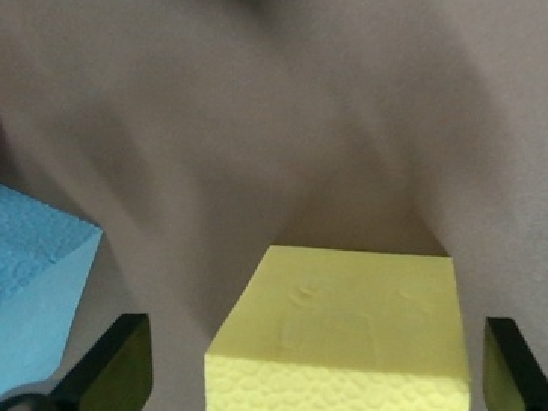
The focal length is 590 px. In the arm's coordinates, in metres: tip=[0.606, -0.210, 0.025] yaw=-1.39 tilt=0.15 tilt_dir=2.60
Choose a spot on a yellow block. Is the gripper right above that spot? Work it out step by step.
Yellow block: pixel (337, 372)
Spot straight below the gripper: (316, 351)
Error right in the image ≈ 0.010 m
Error up in the image ≈ 0.014 m, after correcting for the viewing angle (in raw pixels, the point is below the landing spot)
Image right, in the arm's axes = (cos(yaw), sin(yaw)) = (cos(-1.39), sin(-1.39)) = (0.180, -0.984)
Image up, in the arm's axes = (-sin(yaw), cos(yaw)) = (0.984, 0.180)
Move = error right * image right + error up * image up = 0.010 * (0.180, -0.984) + 0.014 * (0.984, 0.180) = (0.016, -0.007) m
New position = tip + move = (0.606, -0.210) + (0.016, -0.007) = (0.622, -0.217) m
Distance to move = sqrt(0.016^2 + (-0.007)^2) = 0.017 m
Lined up (within 0.02 m)? 0.017 < 0.02, so yes
